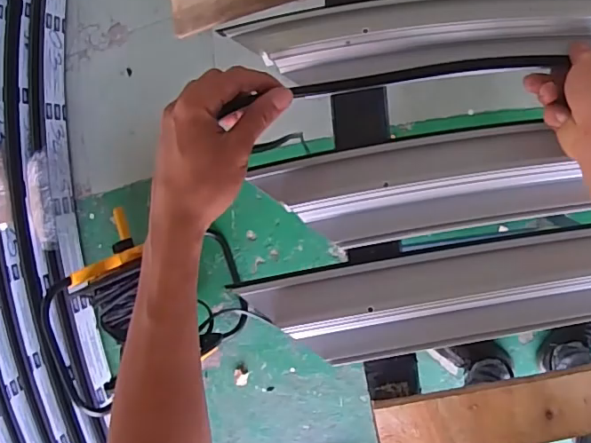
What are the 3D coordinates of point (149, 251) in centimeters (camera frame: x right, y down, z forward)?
(-10.9, 1.8, 39.6)

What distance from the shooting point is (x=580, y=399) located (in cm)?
45.2

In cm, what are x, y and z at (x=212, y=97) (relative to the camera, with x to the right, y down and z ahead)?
(-6.7, -9.3, 40.8)

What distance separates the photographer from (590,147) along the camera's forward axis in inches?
13.44

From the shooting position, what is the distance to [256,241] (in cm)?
136.5

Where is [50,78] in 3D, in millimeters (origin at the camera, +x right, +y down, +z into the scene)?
(-703, -401, 1368)

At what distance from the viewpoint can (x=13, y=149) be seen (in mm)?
1369

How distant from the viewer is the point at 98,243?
1453 mm

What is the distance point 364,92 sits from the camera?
484 millimetres

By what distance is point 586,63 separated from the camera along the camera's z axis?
14.23 inches

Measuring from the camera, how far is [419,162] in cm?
45.9

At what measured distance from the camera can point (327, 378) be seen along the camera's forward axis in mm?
1361
